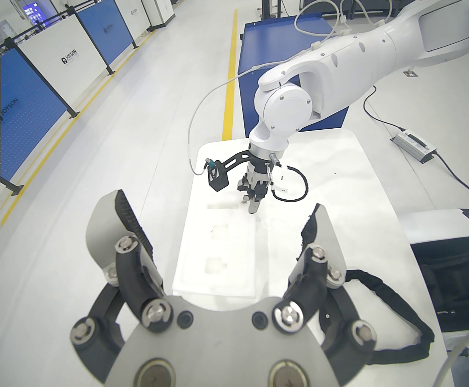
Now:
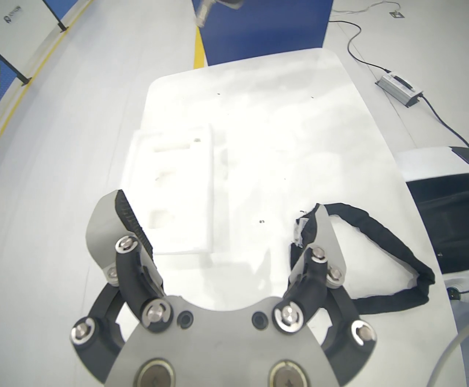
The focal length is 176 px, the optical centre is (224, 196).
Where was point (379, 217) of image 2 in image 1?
[392, 284]
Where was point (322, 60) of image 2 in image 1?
[342, 139]
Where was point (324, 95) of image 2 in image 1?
[345, 171]
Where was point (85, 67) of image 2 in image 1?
[129, 109]
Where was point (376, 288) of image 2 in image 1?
[388, 343]
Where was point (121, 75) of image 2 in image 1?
[160, 120]
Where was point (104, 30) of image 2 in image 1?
[148, 78]
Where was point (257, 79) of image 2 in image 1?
[288, 152]
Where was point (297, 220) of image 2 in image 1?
hidden
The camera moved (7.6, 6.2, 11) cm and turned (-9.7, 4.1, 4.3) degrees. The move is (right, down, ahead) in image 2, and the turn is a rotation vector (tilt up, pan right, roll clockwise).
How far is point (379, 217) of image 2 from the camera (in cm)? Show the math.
Match in image 1: (392, 284)
Lens distortion: too large to triangulate
Depth by eye: about 30.8 cm
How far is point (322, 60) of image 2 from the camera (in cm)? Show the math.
Match in image 1: (342, 139)
Lens distortion: too large to triangulate
Depth by eye: about 49.2 cm
